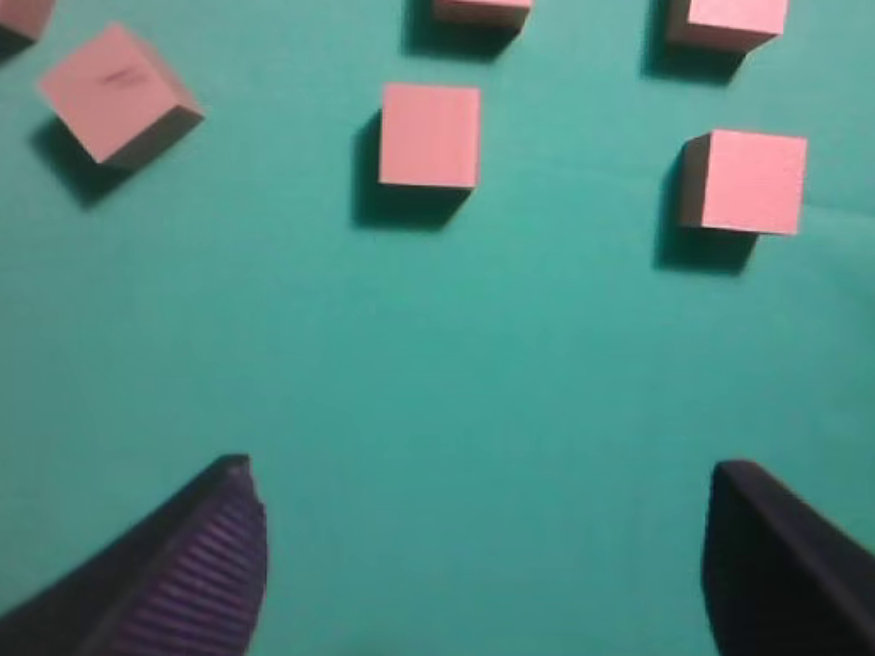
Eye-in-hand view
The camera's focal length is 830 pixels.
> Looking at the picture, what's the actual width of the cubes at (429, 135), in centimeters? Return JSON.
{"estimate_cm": 3.0}
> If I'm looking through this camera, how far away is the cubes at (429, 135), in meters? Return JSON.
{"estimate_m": 0.252}
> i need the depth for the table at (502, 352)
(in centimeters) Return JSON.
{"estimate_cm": 28.4}
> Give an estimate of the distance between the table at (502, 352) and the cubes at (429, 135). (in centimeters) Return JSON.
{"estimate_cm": 8.0}
